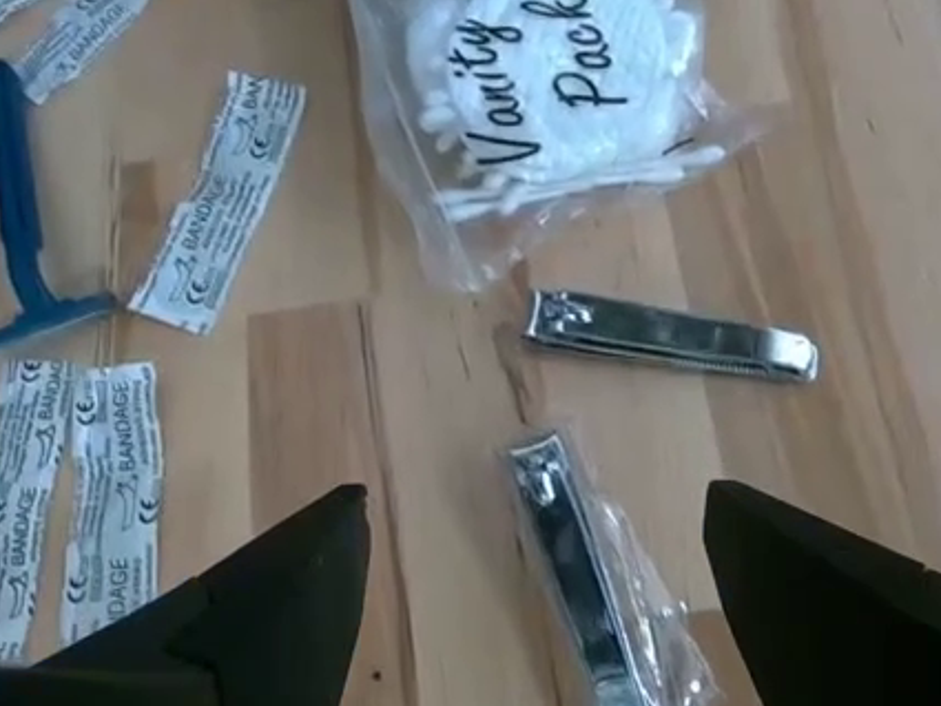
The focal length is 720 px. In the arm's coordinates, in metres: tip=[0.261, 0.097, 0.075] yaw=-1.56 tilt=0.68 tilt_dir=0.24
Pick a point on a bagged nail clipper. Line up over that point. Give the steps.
Bagged nail clipper: pixel (598, 596)
Going straight down, the gripper lands at: (579, 546)
Error right in the picture ≈ 0.004 m
Error up in the picture ≈ -0.012 m
Picture right, in the arm's axes = (cos(yaw), sin(yaw)) = (cos(-1.56), sin(-1.56)) = (0.011, -1.000)
Picture up, in the arm's axes = (-sin(yaw), cos(yaw)) = (1.000, 0.011)
Move = error right × picture right + error up × picture up = 0.004 × (0.011, -1.000) + (-0.012) × (1.000, 0.011) = (-0.012, -0.004) m
New position = tip + move = (0.261, 0.097) + (-0.012, -0.004) = (0.249, 0.093) m
Length of the move = √((-0.012)² + (-0.004)²) = 0.013 m
Lined up to begin with (within 0.02 m)? 0.013 < 0.02, so yes
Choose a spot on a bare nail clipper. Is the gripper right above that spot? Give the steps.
Bare nail clipper: pixel (671, 337)
Going straight down, the gripper lands at: (579, 546)
Error right in the picture ≈ 0.027 m
Error up in the picture ≈ 0.056 m
Picture right, in the arm's axes = (cos(yaw), sin(yaw)) = (cos(-1.56), sin(-1.56)) = (0.011, -1.000)
Picture up, in the arm's axes = (-sin(yaw), cos(yaw)) = (1.000, 0.011)
Move = error right × picture right + error up × picture up = 0.027 × (0.011, -1.000) + 0.056 × (1.000, 0.011) = (0.056, -0.026) m
New position = tip + move = (0.261, 0.097) + (0.056, -0.026) = (0.317, 0.071) m
Length of the move = √(0.056² + (-0.026)²) = 0.062 m
Lined up (within 0.02 m)? 0.062 ≥ 0.02, so no
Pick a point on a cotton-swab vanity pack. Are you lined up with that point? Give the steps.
Cotton-swab vanity pack: pixel (534, 98)
Going straight down, the gripper lands at: (579, 546)
Error right in the picture ≈ -0.006 m
Error up in the picture ≈ 0.116 m
Picture right, in the arm's axes = (cos(yaw), sin(yaw)) = (cos(-1.56), sin(-1.56)) = (0.011, -1.000)
Picture up, in the arm's axes = (-sin(yaw), cos(yaw)) = (1.000, 0.011)
Move = error right × picture right + error up × picture up = -0.006 × (0.011, -1.000) + 0.116 × (1.000, 0.011) = (0.116, 0.007) m
New position = tip + move = (0.261, 0.097) + (0.116, 0.007) = (0.377, 0.104) m
Length of the move = √(0.116² + 0.007²) = 0.116 m
Lined up (within 0.02 m)? 0.116 ≥ 0.02, so no
